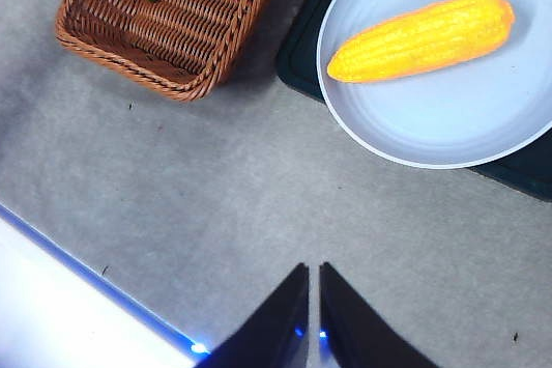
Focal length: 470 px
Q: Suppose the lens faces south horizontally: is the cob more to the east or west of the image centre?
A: west
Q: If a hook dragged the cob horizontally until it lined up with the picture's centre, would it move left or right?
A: left
